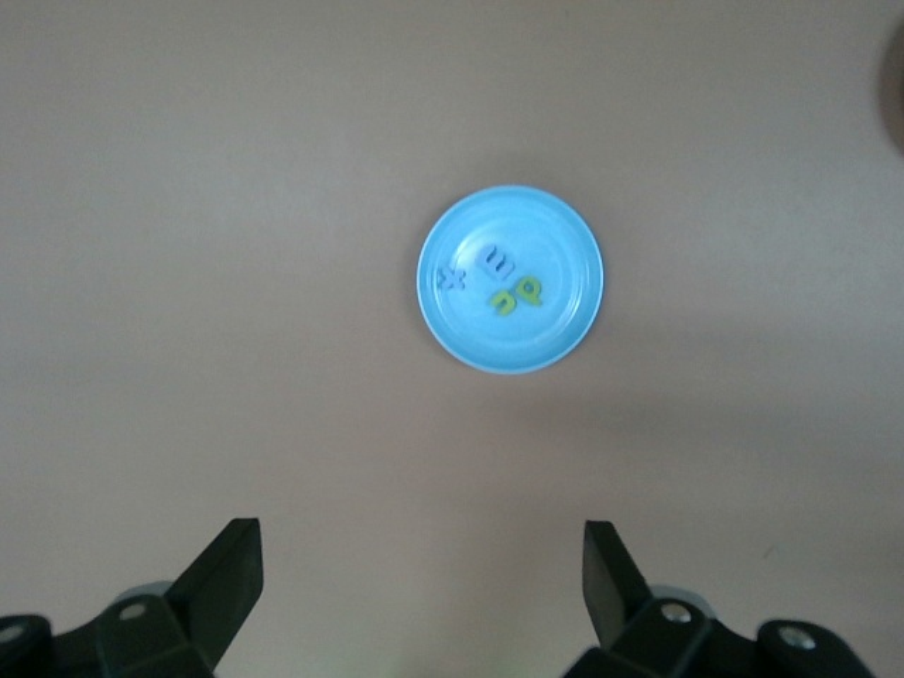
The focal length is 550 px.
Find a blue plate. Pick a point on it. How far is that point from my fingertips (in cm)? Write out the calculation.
Where the fingertips would meet: at (422, 552), depth ≈ 16.4 cm
Blue plate: at (510, 278), depth ≈ 60.4 cm
Forward = object depth - fingertip depth = 60.4 - 16.4 = 44.0 cm
Right of the fingertips ≈ 7.0 cm
Down from the fingertips ≈ -13.5 cm
Distance = √(forward² + right² + down²) = √(44.0² + 7.0² + (-13.5)²) = 46.6 cm
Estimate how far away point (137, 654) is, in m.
0.089
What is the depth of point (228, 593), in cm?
12.9
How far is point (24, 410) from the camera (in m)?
0.651
